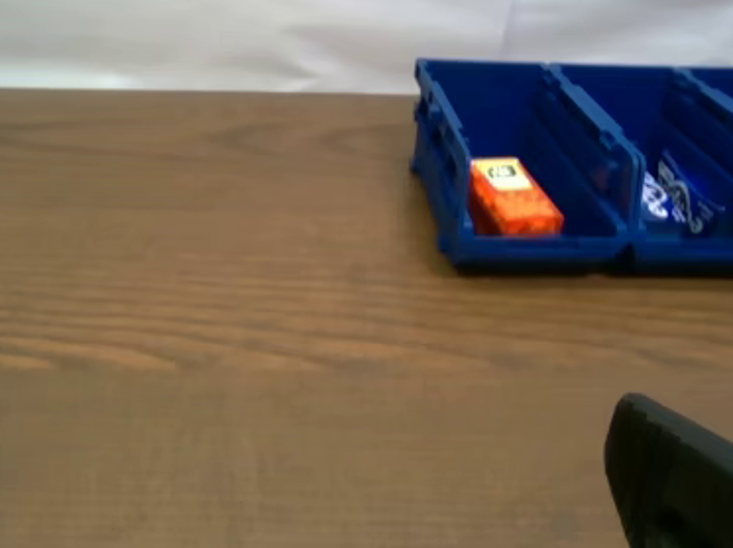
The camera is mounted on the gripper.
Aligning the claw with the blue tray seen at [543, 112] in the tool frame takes 0.158 metres right and 0.075 metres down.
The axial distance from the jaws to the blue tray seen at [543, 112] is 0.370 metres.
